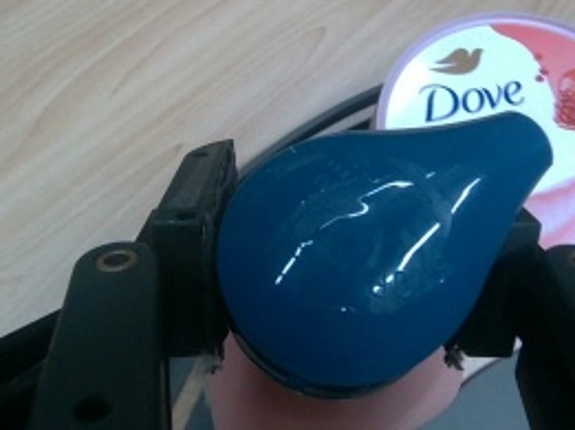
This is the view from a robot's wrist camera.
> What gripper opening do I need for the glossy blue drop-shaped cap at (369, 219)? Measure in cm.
4.6
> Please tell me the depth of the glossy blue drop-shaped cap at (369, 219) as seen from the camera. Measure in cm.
7.4
